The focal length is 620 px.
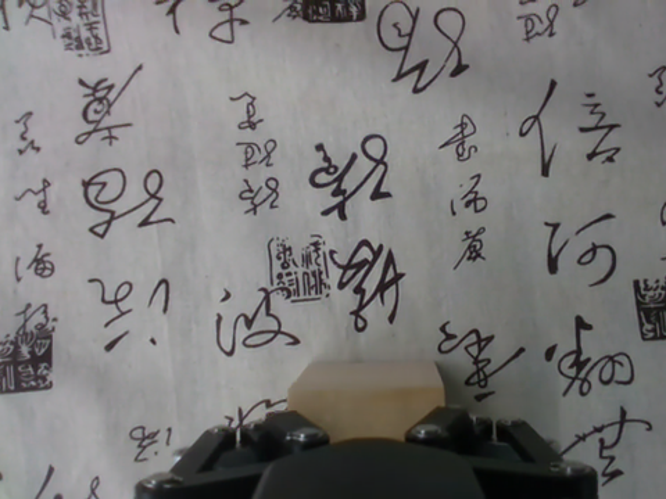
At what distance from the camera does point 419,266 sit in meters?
0.295

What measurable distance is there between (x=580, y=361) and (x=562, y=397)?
19mm

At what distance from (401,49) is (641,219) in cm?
13.8

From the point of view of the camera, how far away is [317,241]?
301mm

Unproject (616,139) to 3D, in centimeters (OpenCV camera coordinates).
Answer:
(13.2, -5.2, 28.4)

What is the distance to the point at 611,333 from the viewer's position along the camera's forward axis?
285 mm

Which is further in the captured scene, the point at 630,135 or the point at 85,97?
the point at 85,97

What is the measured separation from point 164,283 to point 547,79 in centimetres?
20.7

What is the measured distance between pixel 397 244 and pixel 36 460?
0.200 meters

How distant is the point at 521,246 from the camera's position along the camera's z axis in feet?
0.952

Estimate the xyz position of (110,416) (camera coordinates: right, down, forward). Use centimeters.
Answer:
(-10.5, 7.9, 30.9)

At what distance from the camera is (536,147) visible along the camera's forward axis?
0.288 meters

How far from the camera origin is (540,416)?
0.948ft

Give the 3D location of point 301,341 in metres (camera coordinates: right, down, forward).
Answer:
(-0.015, 0.044, 0.300)

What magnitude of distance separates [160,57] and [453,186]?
0.153 meters

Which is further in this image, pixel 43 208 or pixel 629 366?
pixel 43 208

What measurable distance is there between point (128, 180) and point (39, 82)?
0.216 feet

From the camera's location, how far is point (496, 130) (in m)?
0.290

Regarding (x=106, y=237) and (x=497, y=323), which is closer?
(x=497, y=323)

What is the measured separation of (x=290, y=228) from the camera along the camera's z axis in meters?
0.302

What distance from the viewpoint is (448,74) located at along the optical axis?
29.3 cm
